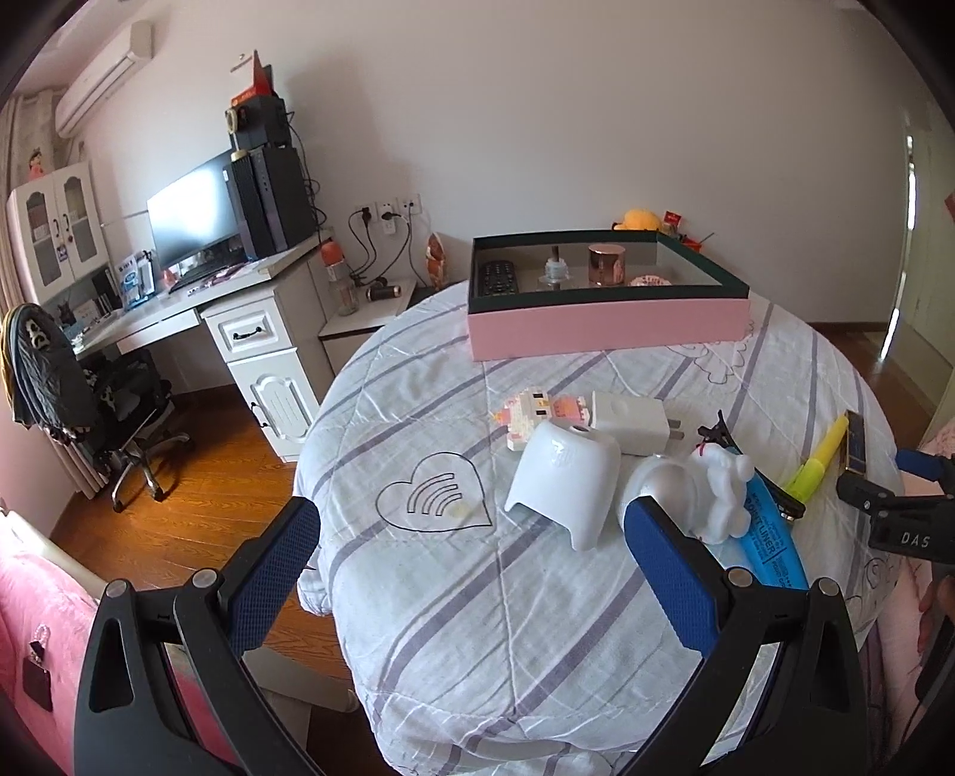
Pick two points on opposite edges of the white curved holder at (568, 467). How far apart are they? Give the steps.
Real size ≈ 4.7 cm
Edges: (551, 519), (586, 426)
Size in pixels = √((586 - 551)² + (519 - 426)²) = 99 px
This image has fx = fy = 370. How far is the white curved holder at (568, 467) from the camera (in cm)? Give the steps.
Depth = focal length · real size / size in pixels = 370 · 4.7 / 99 = 17.6 cm
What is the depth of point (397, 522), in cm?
19.7
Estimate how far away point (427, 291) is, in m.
1.414
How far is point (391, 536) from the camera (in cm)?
19.0
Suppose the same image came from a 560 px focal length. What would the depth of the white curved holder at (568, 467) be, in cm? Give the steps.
Depth = focal length · real size / size in pixels = 560 · 4.7 / 99 = 26.6 cm
